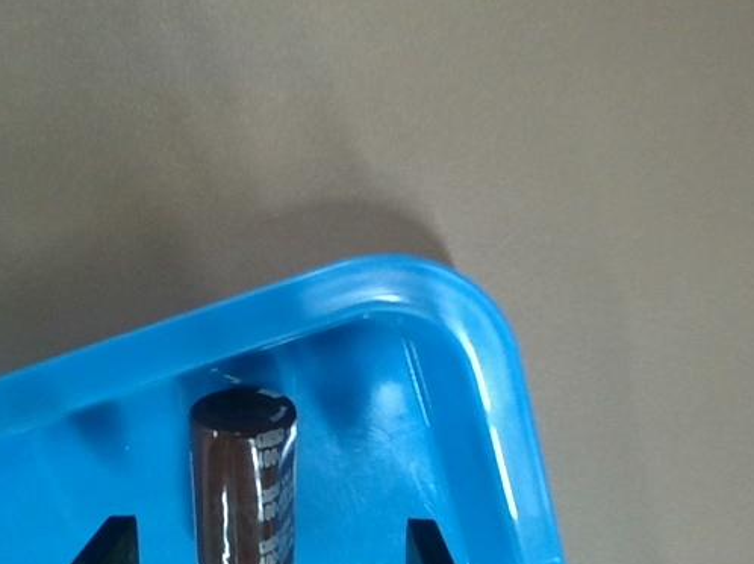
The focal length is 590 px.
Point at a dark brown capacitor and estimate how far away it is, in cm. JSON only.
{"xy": [244, 427], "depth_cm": 15.1}
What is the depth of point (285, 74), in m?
0.15
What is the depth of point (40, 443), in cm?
17.6
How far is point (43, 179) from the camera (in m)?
0.15
